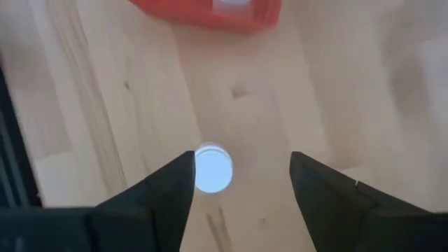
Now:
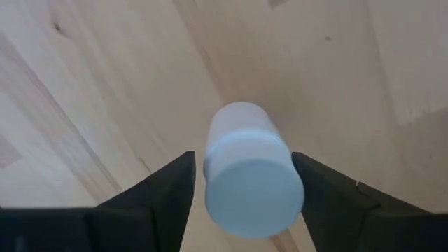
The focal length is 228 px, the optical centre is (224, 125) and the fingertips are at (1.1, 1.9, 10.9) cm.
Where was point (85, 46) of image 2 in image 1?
[138, 97]
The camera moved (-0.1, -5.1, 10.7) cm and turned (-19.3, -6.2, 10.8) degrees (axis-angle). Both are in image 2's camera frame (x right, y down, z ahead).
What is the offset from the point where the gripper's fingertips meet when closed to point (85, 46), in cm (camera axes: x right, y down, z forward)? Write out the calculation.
Match in image 1: (138, 97)
Lens distortion: small
Corrected for the turn = (138, 97) rotated by (19.3, 6.2, -10.8) degrees = (147, 32)
Parallax in x = 147 - 85 = 62 px
Pixels from centre = 147 - 224 = -77 px
Depth = (focal length · move right - pixels from centre · move ahead) / parallax = (228 · (-0.1) - (-77) · 10.7) / 62 = (-22.8 - (-823.9)) / 62 = 801.1 / 62 = 12.9 cm
Right of the camera = (x - centre x) · depth / focal length = (85 - 224) · 12.9 / 228 = -7.9 cm
Down from the camera = (y - centre y) · depth / focal length = (46 - 125) · 12.9 / 228 = -4.5 cm
From the fingertips = (right, down, depth) - fingertips = (-7.9, -4.5, 12.9) - (1.1, 1.9, 10.9) = (-9.0, -6.4, 2.0) cm
If I closed now, would that point be between the fingertips? no
